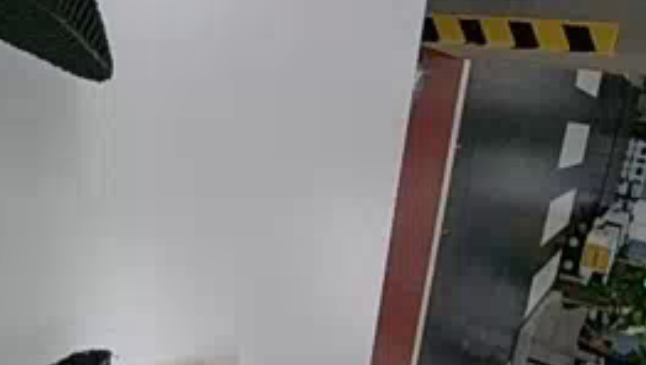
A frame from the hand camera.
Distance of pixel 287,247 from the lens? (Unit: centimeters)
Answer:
40.0 cm or so.
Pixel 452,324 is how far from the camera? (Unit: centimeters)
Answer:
378.4 cm or so.
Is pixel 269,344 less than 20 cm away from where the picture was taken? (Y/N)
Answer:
N
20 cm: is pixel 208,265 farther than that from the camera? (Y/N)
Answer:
Y
